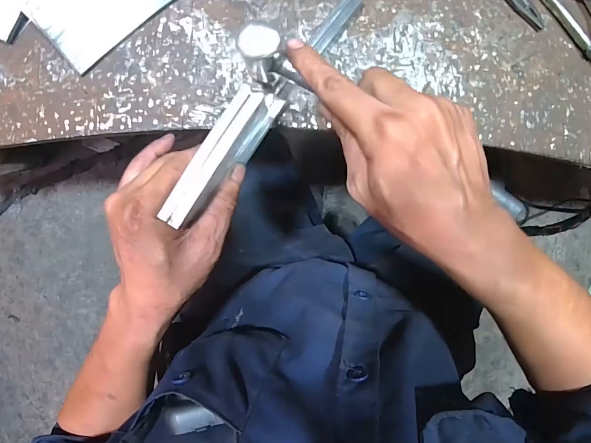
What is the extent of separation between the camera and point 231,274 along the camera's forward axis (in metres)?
0.51

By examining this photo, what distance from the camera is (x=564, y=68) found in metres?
0.31

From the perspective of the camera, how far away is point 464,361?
0.52 metres

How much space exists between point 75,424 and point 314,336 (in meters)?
0.25

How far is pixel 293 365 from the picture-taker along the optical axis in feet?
0.93

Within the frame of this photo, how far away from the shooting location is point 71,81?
0.32 m

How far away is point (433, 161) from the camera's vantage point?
7.81 inches

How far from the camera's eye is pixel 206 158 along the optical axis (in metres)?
0.24

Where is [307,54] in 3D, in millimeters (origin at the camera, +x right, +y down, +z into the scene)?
(8, -103, 223)

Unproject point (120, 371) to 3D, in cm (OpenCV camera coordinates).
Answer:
(-14.4, 12.3, 27.7)

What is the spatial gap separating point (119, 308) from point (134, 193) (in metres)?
0.10

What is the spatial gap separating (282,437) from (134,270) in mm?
150

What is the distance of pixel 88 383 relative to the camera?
0.955 feet

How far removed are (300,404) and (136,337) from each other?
133 millimetres

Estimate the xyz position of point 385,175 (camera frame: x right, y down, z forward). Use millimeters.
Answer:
(49, -25, 205)

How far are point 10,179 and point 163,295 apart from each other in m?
1.10

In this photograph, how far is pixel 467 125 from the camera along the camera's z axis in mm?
215

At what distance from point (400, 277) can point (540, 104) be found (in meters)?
0.28
